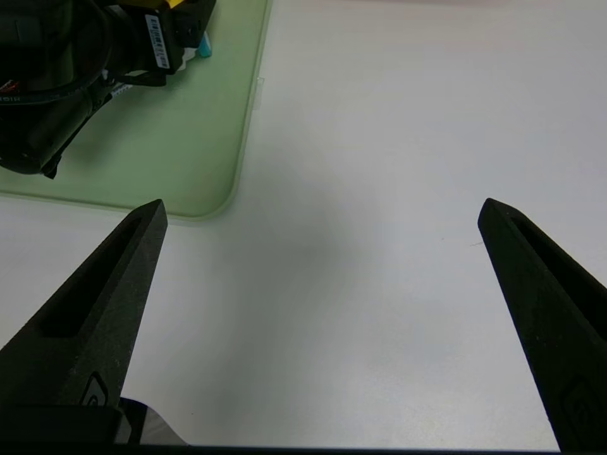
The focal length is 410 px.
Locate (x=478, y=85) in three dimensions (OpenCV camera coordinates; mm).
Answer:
(144, -117, 343)

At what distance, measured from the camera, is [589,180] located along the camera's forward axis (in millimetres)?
320

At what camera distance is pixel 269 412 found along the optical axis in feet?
0.992

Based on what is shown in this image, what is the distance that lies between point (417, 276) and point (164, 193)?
0.713 ft

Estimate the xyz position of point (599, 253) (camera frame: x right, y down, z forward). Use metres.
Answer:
(0.217, 0.019, 0.308)

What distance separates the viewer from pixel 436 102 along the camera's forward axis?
0.343 metres

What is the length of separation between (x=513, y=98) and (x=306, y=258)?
0.212 metres

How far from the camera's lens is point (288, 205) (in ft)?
1.098

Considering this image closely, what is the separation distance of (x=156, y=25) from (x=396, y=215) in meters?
0.222

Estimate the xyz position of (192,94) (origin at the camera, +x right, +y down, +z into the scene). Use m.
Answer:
(-0.099, -0.118, 0.361)

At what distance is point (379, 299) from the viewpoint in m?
0.313

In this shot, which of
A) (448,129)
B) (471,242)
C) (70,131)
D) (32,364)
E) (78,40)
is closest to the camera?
(32,364)

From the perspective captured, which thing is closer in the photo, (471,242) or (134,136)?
(471,242)

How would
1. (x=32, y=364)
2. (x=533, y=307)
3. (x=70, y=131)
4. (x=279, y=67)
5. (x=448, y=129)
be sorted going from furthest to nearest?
(x=279, y=67) → (x=448, y=129) → (x=70, y=131) → (x=533, y=307) → (x=32, y=364)

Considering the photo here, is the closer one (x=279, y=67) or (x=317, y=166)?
(x=317, y=166)

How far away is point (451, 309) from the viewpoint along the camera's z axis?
30.8 cm

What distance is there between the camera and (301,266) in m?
0.324

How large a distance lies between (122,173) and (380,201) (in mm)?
222

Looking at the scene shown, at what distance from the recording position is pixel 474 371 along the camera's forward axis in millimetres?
297

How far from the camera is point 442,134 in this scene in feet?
1.105

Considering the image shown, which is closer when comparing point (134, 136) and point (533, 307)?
point (533, 307)

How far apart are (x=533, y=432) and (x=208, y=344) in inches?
9.42

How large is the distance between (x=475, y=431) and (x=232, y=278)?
20.8cm
